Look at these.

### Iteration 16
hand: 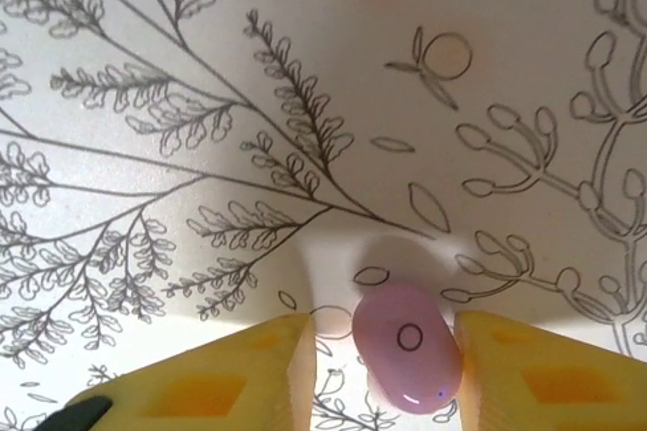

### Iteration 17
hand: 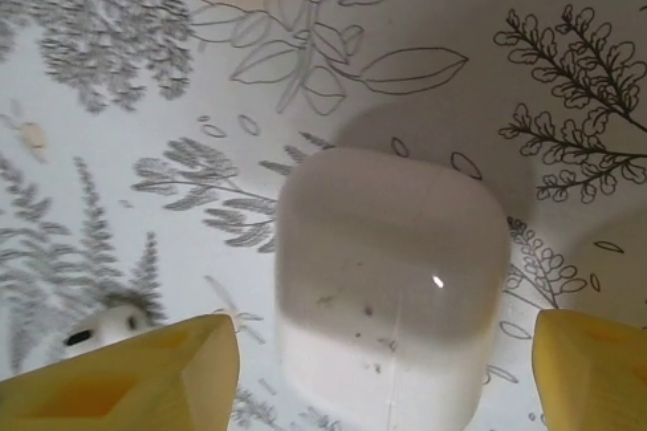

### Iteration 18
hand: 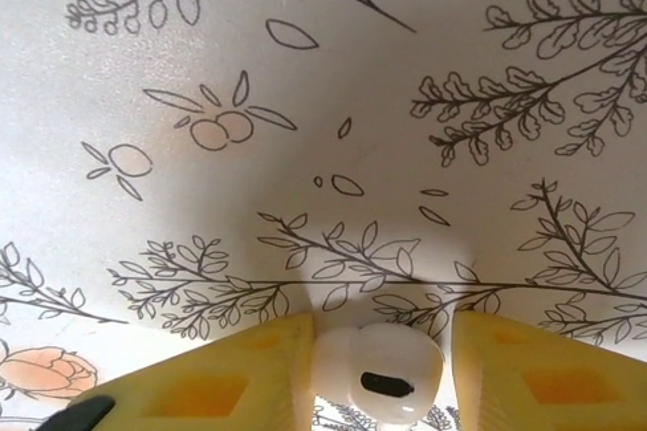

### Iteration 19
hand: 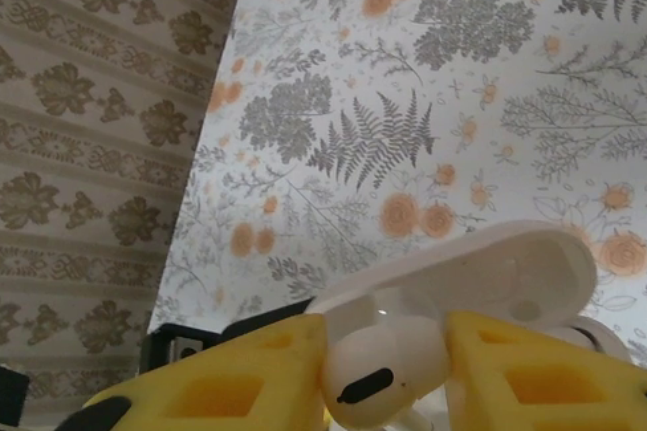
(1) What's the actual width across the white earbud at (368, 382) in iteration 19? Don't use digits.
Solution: two centimetres
